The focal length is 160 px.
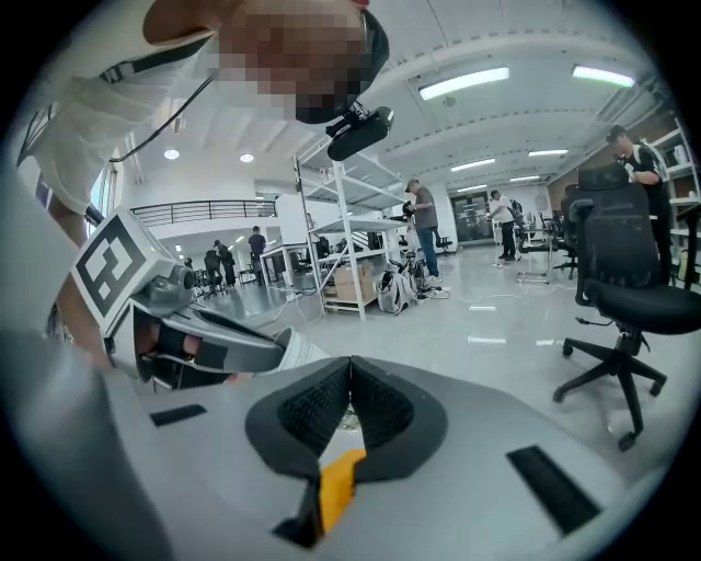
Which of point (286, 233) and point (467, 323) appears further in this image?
point (286, 233)

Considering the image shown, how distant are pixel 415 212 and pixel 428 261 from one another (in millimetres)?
785

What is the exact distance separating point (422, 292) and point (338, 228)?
1328mm

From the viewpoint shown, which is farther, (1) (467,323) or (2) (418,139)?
(2) (418,139)

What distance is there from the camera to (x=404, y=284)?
64.05 inches

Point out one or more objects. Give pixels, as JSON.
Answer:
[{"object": "bin", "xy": [334, 482]}]

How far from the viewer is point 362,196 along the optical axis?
7.022 feet

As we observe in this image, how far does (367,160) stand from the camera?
1.84 meters

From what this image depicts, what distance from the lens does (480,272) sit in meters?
2.35

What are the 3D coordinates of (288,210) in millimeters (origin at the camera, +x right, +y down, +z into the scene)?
(-2661, -2878, 6558)

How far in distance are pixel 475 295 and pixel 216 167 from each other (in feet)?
28.79

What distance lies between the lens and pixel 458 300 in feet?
5.05

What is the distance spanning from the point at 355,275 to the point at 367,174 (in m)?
1.74

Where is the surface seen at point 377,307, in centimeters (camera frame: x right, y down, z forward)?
(31.0, 34.3, 186.4)

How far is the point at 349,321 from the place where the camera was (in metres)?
1.63

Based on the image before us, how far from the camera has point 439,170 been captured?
4.22 meters

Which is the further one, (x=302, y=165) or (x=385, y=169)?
(x=385, y=169)

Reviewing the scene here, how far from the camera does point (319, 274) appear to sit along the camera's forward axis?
1.91 m
